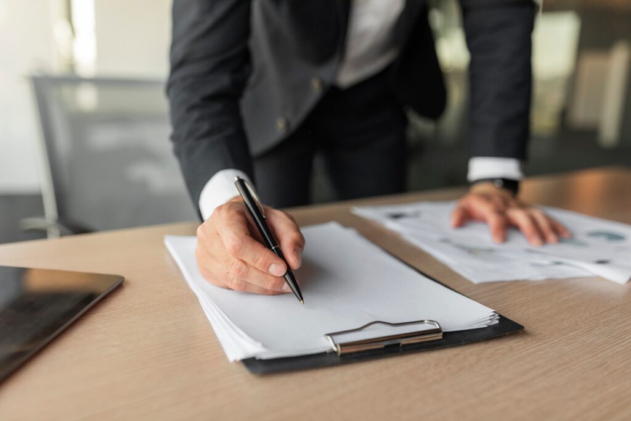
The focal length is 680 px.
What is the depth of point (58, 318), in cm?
56.8
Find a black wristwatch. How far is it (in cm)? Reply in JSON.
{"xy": [502, 184], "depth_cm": 99.0}
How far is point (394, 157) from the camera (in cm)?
124.7
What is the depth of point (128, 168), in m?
1.25
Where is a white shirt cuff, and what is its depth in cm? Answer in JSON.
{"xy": [494, 168], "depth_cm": 100.0}
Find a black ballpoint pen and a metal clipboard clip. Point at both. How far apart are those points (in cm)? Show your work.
Black ballpoint pen: pixel (265, 230), depth ≈ 63.0 cm
Metal clipboard clip: pixel (385, 339), depth ≈ 54.4 cm
Difference across the image ≈ 13.2 cm
Depth difference = 63.0 - 54.4 = 8.6 cm
Distance = sqrt(difference across the image^2 + depth difference^2) = sqrt(13.2^2 + 8.6^2) = 15.8 cm
